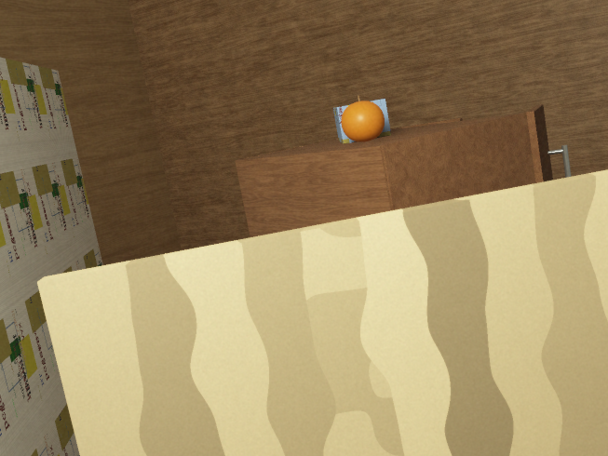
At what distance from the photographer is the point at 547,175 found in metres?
1.36

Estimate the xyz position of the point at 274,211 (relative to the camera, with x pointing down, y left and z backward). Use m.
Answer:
(-0.029, 0.052, -1.372)

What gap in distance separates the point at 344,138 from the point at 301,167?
0.355 ft

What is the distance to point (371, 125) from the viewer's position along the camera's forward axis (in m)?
1.24

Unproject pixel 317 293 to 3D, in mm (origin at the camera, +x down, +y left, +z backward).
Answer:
(52, -10, -617)

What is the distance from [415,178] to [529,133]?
26.5 centimetres

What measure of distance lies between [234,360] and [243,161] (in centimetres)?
83.1

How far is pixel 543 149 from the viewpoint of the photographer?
4.426 feet

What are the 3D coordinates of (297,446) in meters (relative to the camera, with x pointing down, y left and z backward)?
(0.178, 0.005, -0.633)

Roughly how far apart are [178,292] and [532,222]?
11.27 inches

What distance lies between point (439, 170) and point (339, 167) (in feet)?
0.49

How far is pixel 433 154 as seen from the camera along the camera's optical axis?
1152 mm

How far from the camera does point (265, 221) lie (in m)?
1.40

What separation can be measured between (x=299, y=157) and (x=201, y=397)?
2.284 ft

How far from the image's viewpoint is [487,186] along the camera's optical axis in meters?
1.22

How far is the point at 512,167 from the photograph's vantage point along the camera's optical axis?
1.25 meters

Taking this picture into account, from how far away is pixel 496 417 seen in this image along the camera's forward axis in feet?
2.10

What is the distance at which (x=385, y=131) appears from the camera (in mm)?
1327
